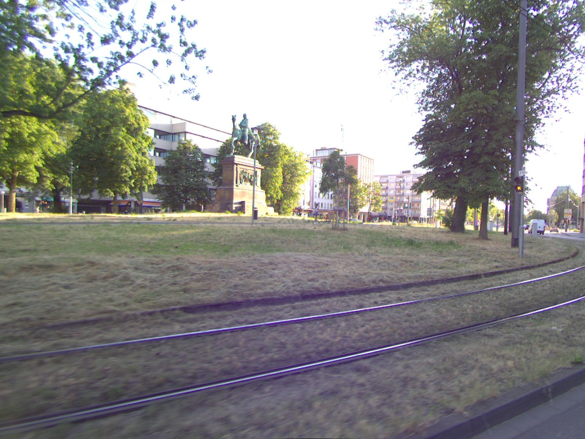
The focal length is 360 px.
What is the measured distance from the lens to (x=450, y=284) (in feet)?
25.8

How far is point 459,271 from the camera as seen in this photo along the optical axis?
8960mm

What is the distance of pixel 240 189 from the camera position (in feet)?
125

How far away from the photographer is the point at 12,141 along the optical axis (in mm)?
34174

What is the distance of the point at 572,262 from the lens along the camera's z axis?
12.7 m

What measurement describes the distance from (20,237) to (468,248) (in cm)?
1458

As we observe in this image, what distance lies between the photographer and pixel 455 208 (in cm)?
2796

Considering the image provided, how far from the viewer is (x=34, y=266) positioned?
22.7 feet

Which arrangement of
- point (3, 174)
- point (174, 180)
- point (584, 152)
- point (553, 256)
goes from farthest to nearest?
point (584, 152) > point (174, 180) > point (3, 174) > point (553, 256)

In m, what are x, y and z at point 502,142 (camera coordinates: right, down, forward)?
(9.84, -3.48, 16.27)

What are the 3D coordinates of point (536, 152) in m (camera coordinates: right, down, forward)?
(18.52, -4.92, 26.11)

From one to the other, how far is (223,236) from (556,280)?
10.2 meters

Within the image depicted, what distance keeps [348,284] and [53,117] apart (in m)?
12.7

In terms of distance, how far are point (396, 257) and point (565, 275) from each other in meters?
4.76

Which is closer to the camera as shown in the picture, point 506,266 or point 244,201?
point 506,266

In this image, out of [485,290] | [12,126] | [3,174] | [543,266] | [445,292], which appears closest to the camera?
[445,292]

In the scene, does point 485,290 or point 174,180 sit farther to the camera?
point 174,180

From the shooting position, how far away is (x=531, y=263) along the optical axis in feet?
37.3

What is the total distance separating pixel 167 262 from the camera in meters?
7.59

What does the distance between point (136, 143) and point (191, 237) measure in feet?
126

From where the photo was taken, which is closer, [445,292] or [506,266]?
[445,292]

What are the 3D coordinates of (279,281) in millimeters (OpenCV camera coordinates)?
(-230, 1099, 6628)

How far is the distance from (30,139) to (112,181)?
12.5m
